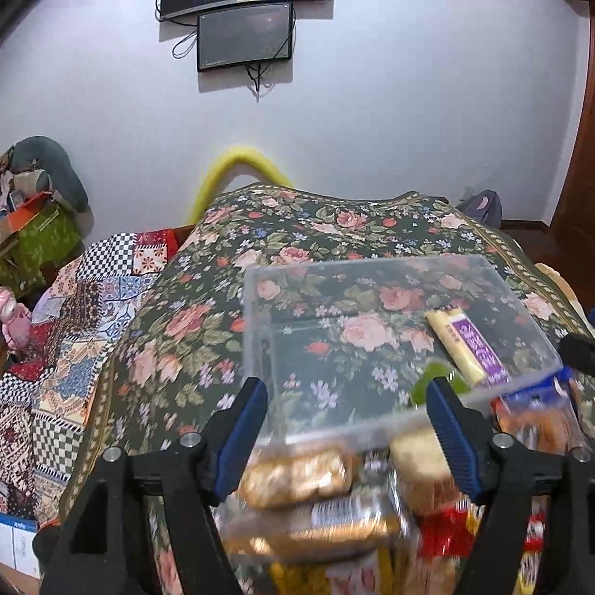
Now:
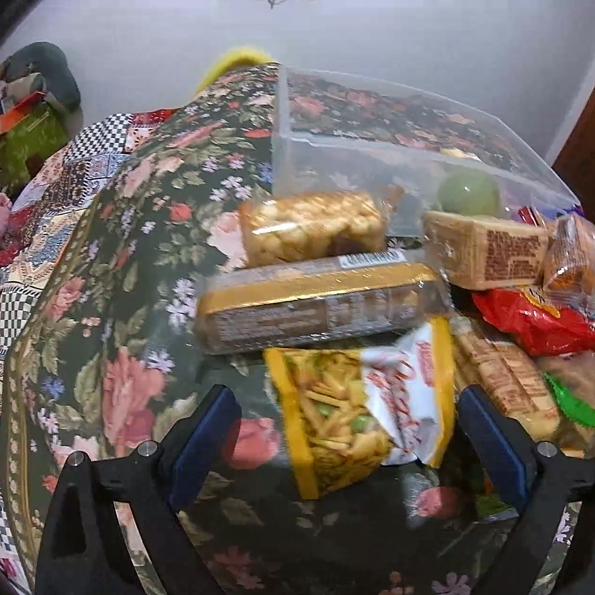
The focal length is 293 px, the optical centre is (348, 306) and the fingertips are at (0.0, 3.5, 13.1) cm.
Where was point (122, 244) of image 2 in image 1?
[146, 441]
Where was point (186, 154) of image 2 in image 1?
[182, 354]
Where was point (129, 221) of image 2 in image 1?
[147, 420]
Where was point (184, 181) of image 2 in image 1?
[185, 397]
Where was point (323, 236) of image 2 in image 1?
[298, 499]
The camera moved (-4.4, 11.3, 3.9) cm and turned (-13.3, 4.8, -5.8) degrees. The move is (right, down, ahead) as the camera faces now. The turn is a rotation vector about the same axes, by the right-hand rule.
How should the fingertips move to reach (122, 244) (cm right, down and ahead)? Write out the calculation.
In image 1: (146, 441)
Lens distortion: too large to triangulate
Depth: about 18.4 cm
Right of the camera: about -18.7 cm
Down from the camera: about -5.2 cm
Offset = (right, down, depth) - fingertips = (-18.7, -5.2, 18.4) - (0.0, 3.5, 13.1) = (-18.7, -8.7, 5.3) cm
Would closing now pinch that exact spot? no
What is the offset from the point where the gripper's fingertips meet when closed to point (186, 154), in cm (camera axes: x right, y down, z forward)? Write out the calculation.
In image 1: (182, 354)
Lens distortion: too large to triangulate
Depth: about 21.7 cm
Right of the camera: about -15.3 cm
Down from the camera: about -14.4 cm
Offset = (right, down, depth) - fingertips = (-15.3, -14.4, 21.7) - (0.0, 3.5, 13.1) = (-15.3, -17.9, 8.6) cm
Would closing now pinch that exact spot? no
